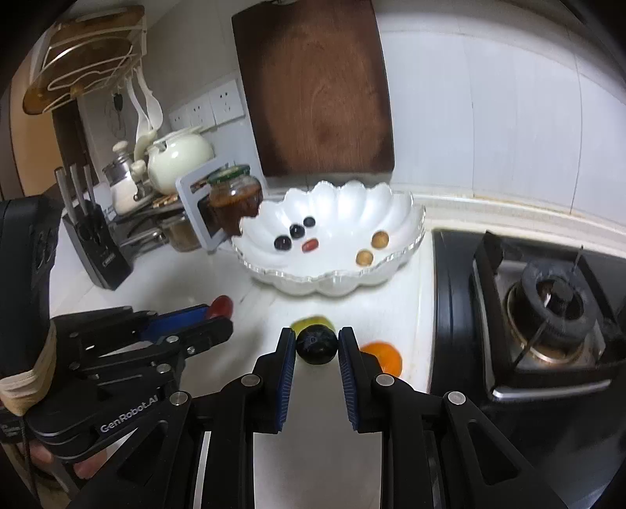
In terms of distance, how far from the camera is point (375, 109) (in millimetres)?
317

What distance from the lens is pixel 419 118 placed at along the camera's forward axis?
32.5 centimetres

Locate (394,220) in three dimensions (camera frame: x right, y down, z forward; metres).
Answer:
(0.129, -0.080, 0.377)

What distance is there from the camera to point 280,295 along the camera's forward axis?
32.8cm

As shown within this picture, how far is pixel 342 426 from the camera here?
177 mm

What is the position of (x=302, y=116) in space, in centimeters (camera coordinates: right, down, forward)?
(-2.5, -27.2, 36.7)

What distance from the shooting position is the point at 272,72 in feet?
1.06

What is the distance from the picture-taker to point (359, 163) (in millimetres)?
389

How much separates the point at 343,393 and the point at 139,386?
17.8 centimetres

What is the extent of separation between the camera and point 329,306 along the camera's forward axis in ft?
0.97

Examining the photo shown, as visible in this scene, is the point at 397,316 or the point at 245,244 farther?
the point at 245,244

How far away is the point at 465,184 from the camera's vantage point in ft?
1.19

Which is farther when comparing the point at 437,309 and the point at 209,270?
the point at 209,270

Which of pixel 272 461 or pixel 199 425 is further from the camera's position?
pixel 272 461

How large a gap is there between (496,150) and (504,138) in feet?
0.10

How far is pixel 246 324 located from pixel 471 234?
15.00 inches

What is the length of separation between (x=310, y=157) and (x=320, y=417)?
410 mm

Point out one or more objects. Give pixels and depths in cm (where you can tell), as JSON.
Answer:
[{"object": "cream teapot", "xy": [178, 158], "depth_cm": 39.0}, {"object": "black knife block", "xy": [96, 238]}, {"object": "black gas stove", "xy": [547, 309]}]
